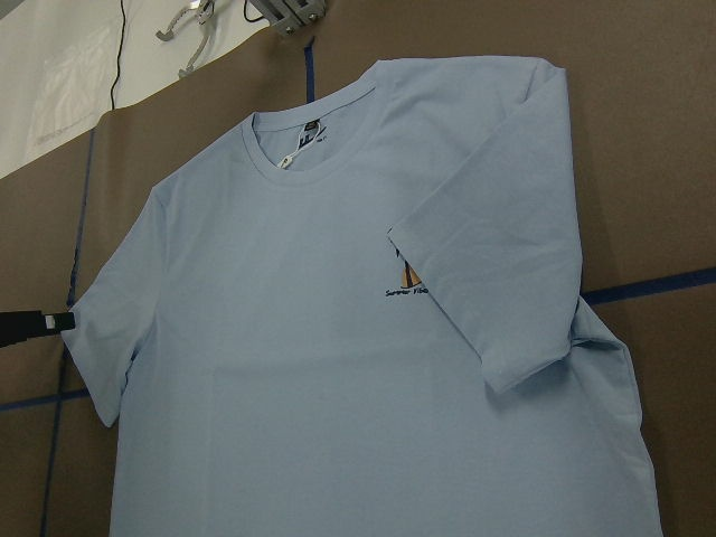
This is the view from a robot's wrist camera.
Compared with the spot at (x=286, y=500), is the spot at (x=135, y=369) closer to the camera?

nope

Going by depth from the camera, is the spot at (x=74, y=320) the nearer one relative to the spot at (x=60, y=49)?

yep

the depth at the spot at (x=166, y=223) in cm? A rough figure will do. Answer in a sentence.

The camera is 63 centimeters from the spot at (x=166, y=223).

Quick one: depth of the spot at (x=224, y=168) in cm? A rough figure will do. Tell me briefly.

About 60 centimeters from the camera.

Estimate how far from the lens the spot at (x=93, y=407) is. Use cm. A rough figure will do. Tell me briefly.

Roughly 61 centimeters.

